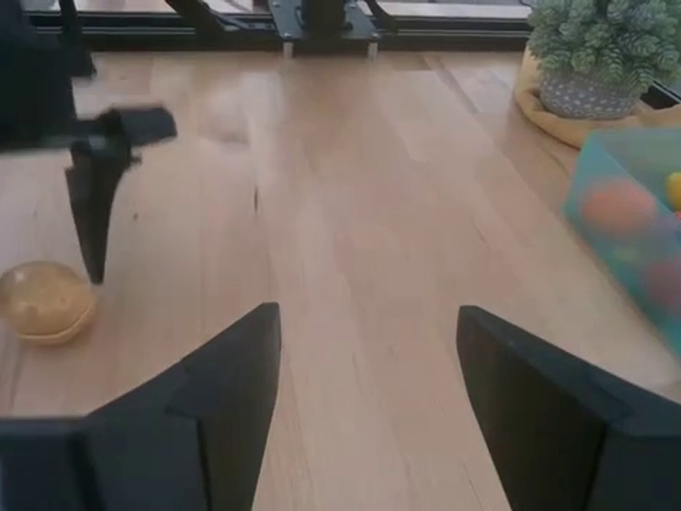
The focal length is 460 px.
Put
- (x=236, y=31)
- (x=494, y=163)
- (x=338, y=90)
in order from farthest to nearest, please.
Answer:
(x=236, y=31) → (x=338, y=90) → (x=494, y=163)

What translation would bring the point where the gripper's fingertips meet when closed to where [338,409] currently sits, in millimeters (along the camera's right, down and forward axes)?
(-9, 65, 138)

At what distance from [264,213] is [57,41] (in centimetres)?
17.6

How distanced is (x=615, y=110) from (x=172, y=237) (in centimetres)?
42.8

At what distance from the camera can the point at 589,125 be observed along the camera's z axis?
1.503ft

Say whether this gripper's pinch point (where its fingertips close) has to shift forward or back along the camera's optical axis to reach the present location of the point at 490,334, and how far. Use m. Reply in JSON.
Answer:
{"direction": "back", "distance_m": 0.021}

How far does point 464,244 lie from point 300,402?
17.8 centimetres

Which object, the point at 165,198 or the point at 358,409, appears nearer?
the point at 358,409

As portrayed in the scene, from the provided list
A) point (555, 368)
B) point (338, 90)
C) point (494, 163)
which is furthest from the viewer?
point (338, 90)

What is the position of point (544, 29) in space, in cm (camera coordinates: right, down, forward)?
(20.0, -22.2, 45.0)

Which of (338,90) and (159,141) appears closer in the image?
(159,141)

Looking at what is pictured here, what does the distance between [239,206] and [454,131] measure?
0.24 metres

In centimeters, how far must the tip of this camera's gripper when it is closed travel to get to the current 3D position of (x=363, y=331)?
17.8

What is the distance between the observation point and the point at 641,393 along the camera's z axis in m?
0.07

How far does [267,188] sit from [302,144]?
0.08 m

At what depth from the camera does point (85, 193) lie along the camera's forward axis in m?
0.26

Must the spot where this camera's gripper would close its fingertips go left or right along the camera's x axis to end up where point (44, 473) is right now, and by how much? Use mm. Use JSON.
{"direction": "left", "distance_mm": 30}

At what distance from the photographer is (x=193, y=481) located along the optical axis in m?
0.05

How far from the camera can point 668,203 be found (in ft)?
1.29

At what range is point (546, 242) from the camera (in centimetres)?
36.3

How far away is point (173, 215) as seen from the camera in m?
0.34

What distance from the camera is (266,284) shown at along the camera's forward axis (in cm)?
30.3

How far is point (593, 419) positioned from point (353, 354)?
0.22m

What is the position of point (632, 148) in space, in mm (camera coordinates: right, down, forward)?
(233, -86, 368)

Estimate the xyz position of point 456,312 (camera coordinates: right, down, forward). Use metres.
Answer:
(0.075, 0.038, 0.303)

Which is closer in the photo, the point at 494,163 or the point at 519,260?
the point at 519,260

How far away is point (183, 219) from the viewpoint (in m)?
0.34
